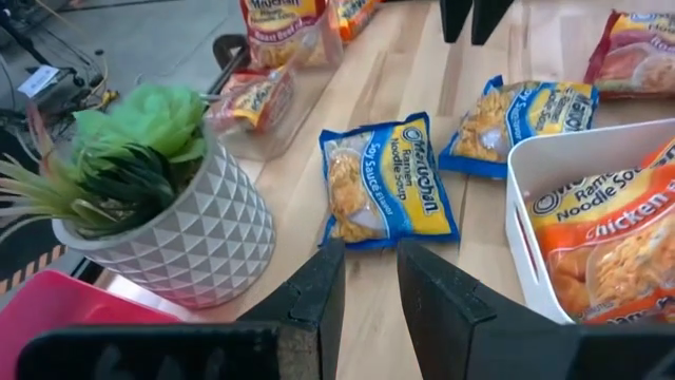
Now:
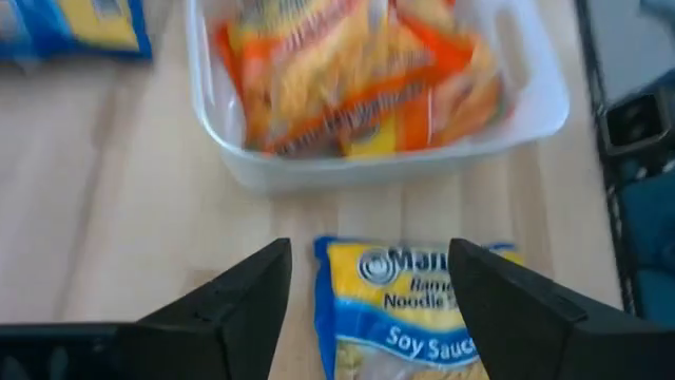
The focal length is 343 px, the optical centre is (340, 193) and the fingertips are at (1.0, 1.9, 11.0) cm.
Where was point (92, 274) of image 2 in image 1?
out of view
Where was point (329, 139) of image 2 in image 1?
[657, 314]
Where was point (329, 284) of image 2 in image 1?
out of view
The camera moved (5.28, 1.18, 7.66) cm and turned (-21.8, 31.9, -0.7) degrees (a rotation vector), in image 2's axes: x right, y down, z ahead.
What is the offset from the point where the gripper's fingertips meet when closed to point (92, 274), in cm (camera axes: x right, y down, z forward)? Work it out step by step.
Match in image 1: out of view, so can't triangulate
Estimated depth ≈ 17.9 cm
Right of the camera ≈ -13.1 cm
Down from the camera ≈ 4.3 cm
From the fingertips = (right, down, depth) - fingertips = (-13.1, 4.3, 17.9) - (1.0, 1.9, 11.0) = (-14.1, 2.4, 6.9) cm
If I closed now, would that point be between the fingertips? no
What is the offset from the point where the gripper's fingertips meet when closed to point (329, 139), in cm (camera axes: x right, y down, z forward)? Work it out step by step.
Match in image 1: (657, 314)
Lens distortion: small
Without the rotation = (657, 314) rotated by (21.8, -31.9, 0.7) degrees = (398, 165)
Disparity in x = 398 - 329 = 69 px
Pixels from centre = 398 - 340 = 58 px
Depth = (focal length * move right - pixels from centre * move ahead) / disparity = (343 * 5.28 - 58 * 7.66) / 69 = (1811.04 - 444.28) / 69 = 1366.76 / 69 = 19.8 cm
Right of the camera = (x - centre x) * depth / focal length = (329 - 340) * 19.8 / 343 = -0.6 cm
Down from the camera = (y - centre y) * depth / focal length = (139 - 193) * 19.8 / 343 = -3.1 cm
From the fingertips = (right, down, depth) - fingertips = (-0.6, -3.1, 19.8) - (1.0, 1.9, 11.0) = (-1.6, -5.0, 8.8) cm
If I closed now, would that point be between the fingertips? no
